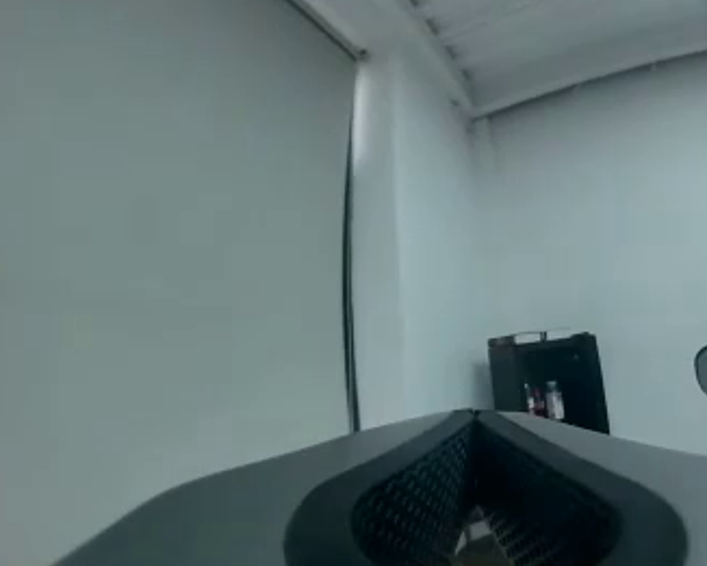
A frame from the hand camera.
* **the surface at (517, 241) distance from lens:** 1.87 m.
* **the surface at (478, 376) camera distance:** 1.54 m.
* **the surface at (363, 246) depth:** 1.36 m.
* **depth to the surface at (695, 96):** 1.09 m.
